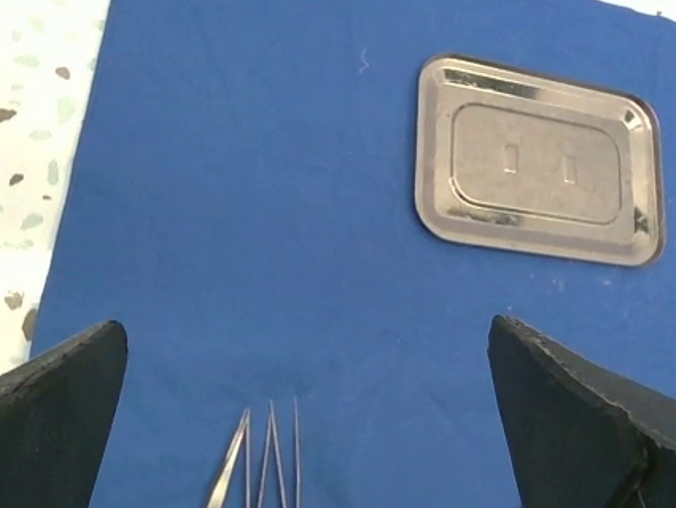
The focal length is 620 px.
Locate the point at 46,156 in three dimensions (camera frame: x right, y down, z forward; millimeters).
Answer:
(-202, -67, 427)

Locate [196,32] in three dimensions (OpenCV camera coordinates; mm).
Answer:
(-109, -170, 469)

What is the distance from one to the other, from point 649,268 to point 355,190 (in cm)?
28.0

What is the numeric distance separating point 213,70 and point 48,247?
17.6 centimetres

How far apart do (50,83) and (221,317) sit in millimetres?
207

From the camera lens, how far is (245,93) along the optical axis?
472 millimetres

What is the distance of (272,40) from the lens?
1.593ft

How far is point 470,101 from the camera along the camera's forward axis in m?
0.53

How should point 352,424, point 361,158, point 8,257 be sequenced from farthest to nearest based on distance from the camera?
point 361,158 > point 352,424 > point 8,257

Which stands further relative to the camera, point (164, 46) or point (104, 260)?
point (164, 46)

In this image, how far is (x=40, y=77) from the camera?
0.43 metres

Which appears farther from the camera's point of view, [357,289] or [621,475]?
[357,289]

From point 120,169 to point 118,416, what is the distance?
0.17 meters

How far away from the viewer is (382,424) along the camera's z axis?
0.46 m

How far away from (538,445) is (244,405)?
336 mm

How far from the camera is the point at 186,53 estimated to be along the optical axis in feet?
1.52

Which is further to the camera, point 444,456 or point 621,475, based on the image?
point 444,456

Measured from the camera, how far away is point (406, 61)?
0.52 meters

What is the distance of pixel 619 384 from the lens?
101 millimetres

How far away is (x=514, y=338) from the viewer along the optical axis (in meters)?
0.13

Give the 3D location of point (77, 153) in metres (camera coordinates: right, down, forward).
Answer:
(-0.182, -0.070, 0.430)

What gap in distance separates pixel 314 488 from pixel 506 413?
32.8cm

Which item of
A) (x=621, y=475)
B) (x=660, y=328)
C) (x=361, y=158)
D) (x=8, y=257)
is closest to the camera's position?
(x=621, y=475)
